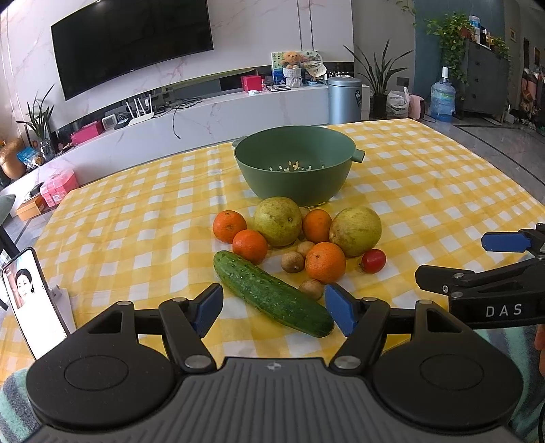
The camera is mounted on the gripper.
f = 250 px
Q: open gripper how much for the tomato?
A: 32 millimetres
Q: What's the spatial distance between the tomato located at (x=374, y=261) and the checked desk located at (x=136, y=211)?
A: 406 millimetres
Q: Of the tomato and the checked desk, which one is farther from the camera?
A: the checked desk
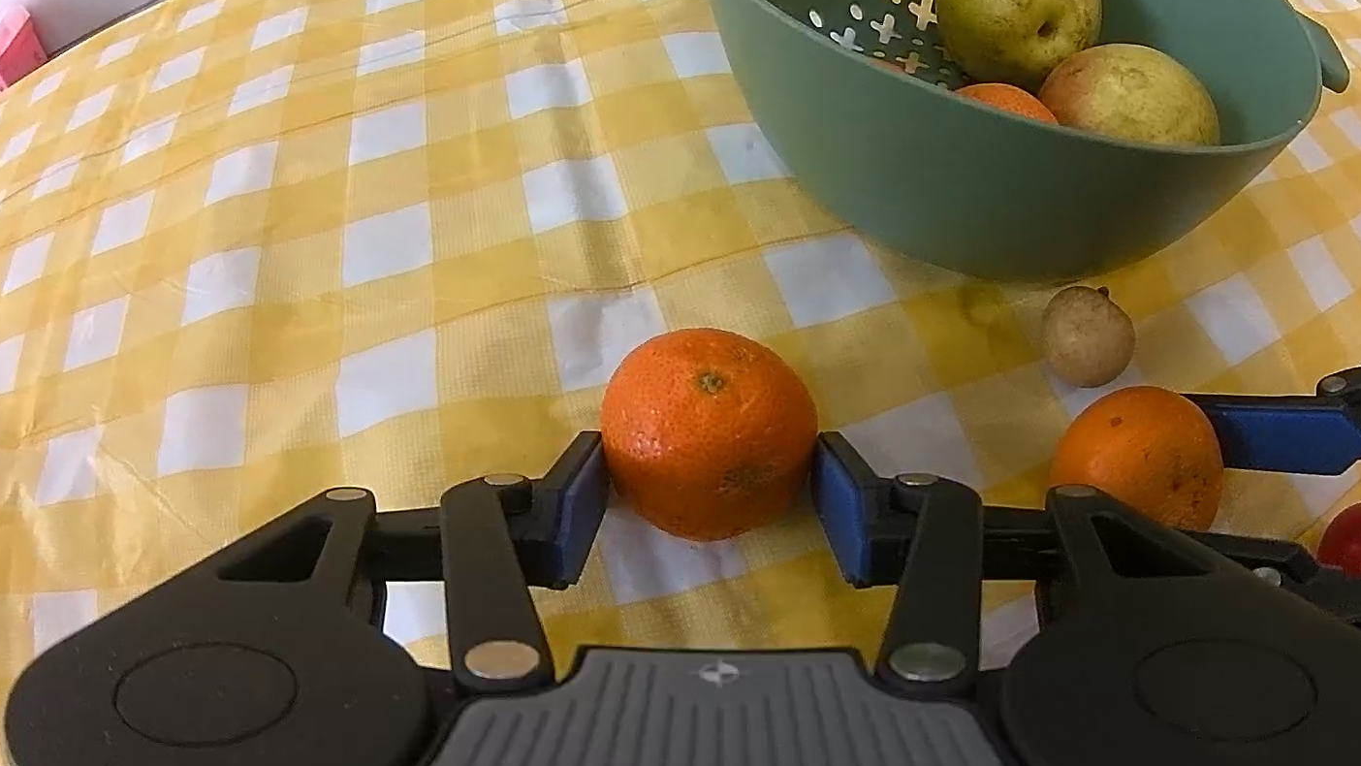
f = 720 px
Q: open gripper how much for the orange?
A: 42 millimetres
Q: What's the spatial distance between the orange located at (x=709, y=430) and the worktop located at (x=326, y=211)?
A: 160 millimetres
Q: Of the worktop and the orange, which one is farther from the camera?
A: the worktop
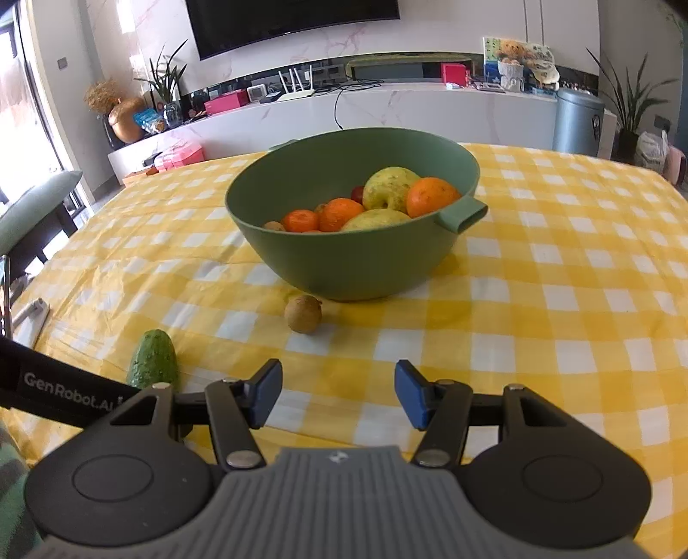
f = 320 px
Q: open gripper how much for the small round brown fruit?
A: 26 millimetres
